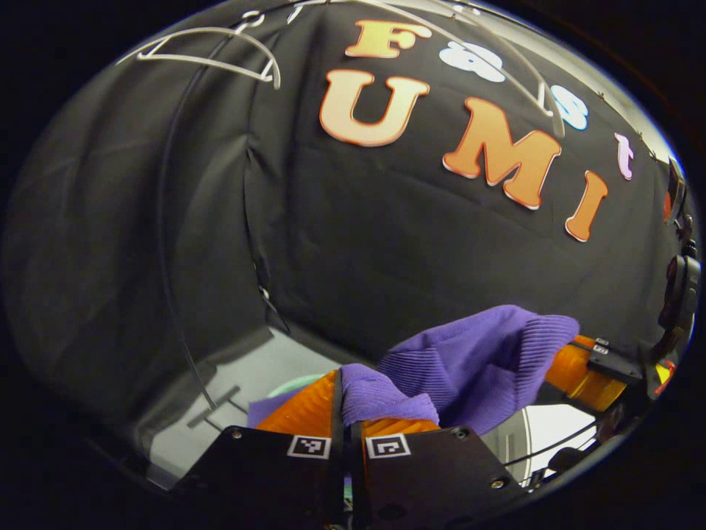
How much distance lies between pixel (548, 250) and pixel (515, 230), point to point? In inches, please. 6.8
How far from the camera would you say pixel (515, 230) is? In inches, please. 25.3
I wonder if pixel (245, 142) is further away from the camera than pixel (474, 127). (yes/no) yes
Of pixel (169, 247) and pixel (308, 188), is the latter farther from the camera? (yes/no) yes
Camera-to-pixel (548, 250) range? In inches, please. 24.6
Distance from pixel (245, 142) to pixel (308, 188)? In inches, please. 13.3
